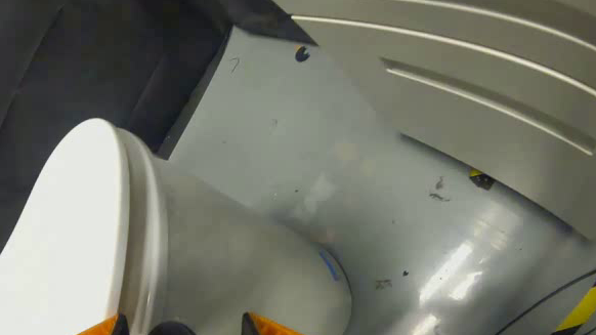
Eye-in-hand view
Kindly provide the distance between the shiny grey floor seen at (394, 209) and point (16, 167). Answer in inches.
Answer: Approx. 39.0in
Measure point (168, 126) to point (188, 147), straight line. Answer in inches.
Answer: Approx. 8.4in
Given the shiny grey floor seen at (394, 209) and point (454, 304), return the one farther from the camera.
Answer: The shiny grey floor seen at (394, 209)
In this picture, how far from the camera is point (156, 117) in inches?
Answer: Approx. 39.0in
